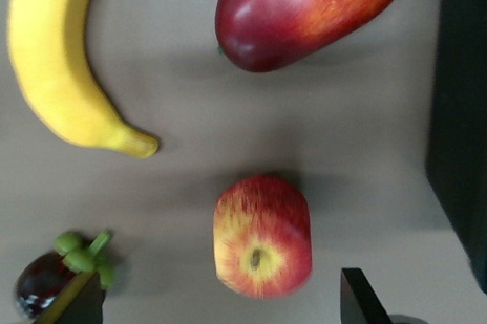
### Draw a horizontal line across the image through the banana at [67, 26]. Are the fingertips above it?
No.

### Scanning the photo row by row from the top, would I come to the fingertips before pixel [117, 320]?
Yes.

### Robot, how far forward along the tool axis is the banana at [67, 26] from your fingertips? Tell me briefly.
80 millimeters.

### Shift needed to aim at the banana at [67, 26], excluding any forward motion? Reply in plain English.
95 millimeters to the left and 113 millimeters up, then it's aligned.

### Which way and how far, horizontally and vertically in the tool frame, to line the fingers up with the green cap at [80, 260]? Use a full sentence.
The gripper should go 111 millimeters to the left and 46 millimeters down.

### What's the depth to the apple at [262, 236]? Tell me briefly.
241 millimeters.

